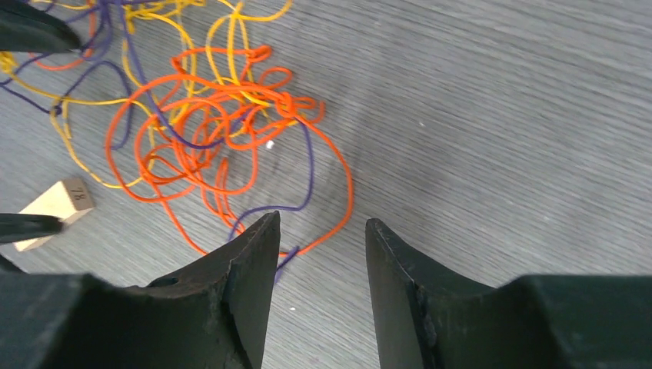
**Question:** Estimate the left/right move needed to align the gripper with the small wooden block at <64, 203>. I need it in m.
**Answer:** Left by 0.178 m.

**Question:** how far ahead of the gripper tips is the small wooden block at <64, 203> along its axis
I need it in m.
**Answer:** Approximately 0.051 m.

